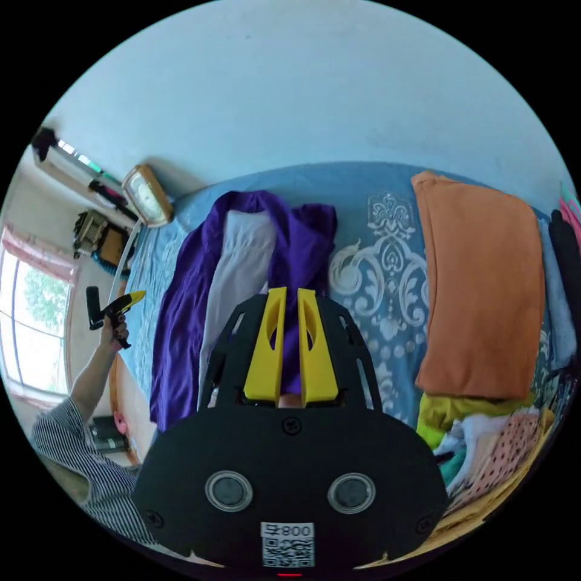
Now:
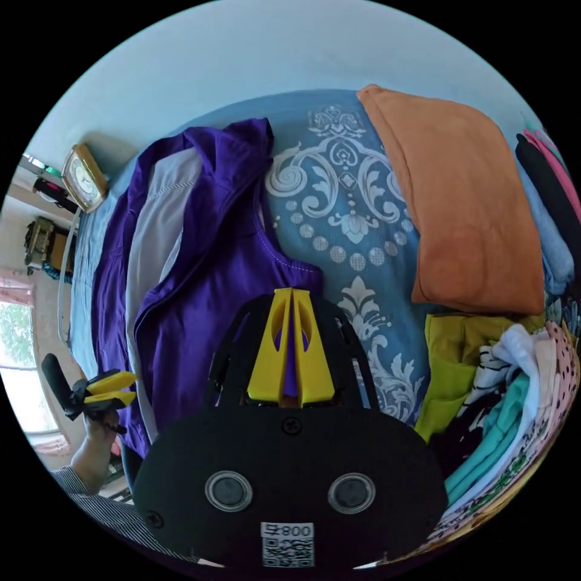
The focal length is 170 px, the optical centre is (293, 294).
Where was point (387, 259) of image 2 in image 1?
[406, 354]
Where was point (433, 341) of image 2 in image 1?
[423, 411]
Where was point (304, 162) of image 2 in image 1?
[361, 264]
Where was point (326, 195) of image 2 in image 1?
[373, 299]
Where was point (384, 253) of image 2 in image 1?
[405, 350]
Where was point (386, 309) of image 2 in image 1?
[397, 386]
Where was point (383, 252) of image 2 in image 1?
[404, 349]
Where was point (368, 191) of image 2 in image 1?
[404, 298]
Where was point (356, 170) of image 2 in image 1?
[400, 277]
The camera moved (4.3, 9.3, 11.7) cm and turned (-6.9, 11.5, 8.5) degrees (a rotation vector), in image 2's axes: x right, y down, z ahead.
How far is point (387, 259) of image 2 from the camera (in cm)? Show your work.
Match in image 1: (406, 354)
Lens distortion: too large to triangulate
Depth ≈ 19.5 cm
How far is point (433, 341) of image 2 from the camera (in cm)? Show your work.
Match in image 1: (423, 411)
Lens distortion: too large to triangulate
Depth ≈ 15.9 cm
